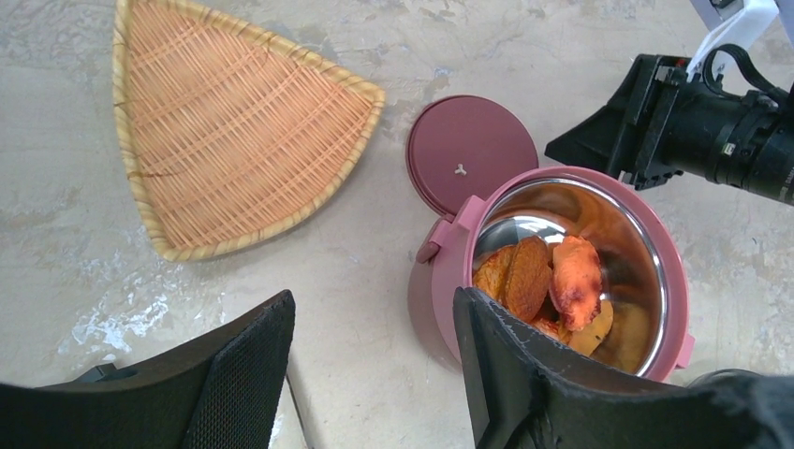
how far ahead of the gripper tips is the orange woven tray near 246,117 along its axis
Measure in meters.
0.24

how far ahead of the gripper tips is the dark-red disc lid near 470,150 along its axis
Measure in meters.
0.25

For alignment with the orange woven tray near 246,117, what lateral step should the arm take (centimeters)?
14 to the left

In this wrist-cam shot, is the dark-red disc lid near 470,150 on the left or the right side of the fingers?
right

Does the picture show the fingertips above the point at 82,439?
yes

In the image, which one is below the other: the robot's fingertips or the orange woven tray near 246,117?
the robot's fingertips

